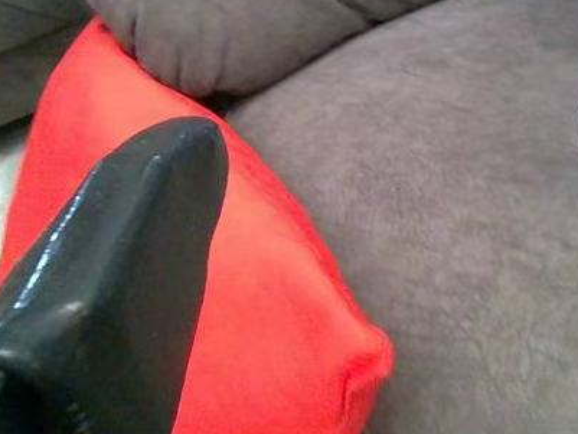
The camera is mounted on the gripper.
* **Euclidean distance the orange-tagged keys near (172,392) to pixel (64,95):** Orange-tagged keys not visible.
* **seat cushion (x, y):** (487,186)
